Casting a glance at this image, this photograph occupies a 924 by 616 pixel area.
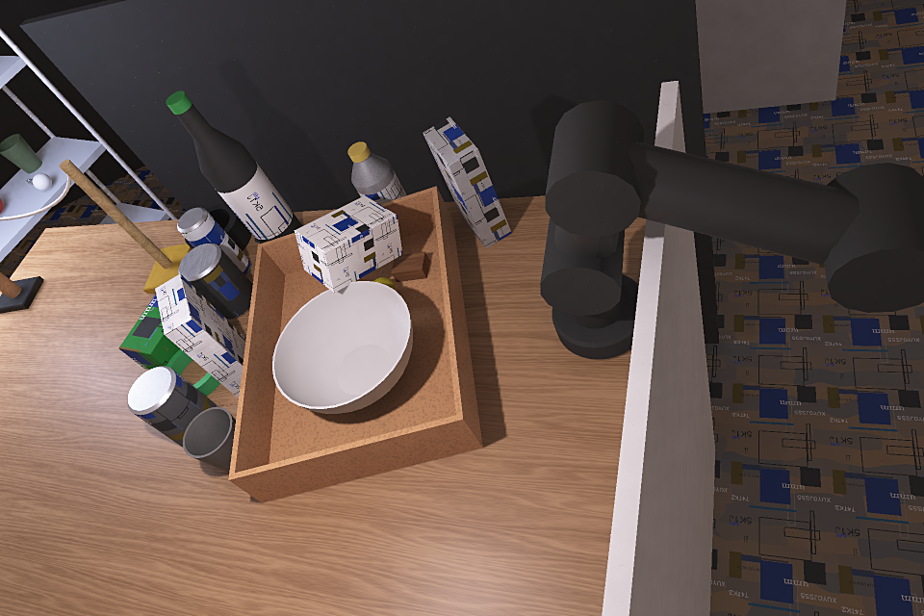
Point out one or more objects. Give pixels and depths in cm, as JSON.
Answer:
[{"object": "box", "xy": [349, 243], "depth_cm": 92.8}]

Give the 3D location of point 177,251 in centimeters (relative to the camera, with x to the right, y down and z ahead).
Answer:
(-51.5, -10.2, 125.2)

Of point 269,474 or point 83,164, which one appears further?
point 83,164

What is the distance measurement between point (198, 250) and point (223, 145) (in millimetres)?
167

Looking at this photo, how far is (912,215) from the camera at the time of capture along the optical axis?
22.32 inches

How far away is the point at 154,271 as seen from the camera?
48.77 inches

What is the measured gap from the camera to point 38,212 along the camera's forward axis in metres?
1.144

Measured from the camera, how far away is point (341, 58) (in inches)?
52.06

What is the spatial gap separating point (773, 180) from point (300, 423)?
0.654 metres

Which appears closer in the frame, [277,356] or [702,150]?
[277,356]

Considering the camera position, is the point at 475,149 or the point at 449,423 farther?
the point at 475,149

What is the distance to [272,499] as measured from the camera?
885mm

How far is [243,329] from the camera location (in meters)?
1.095

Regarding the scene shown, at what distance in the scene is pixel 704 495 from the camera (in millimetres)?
1284

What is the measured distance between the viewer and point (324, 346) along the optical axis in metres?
0.985

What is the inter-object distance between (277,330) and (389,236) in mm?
238

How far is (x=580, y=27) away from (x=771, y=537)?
1.131m

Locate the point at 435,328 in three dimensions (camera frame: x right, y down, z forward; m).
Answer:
(-0.037, 0.029, 0.964)
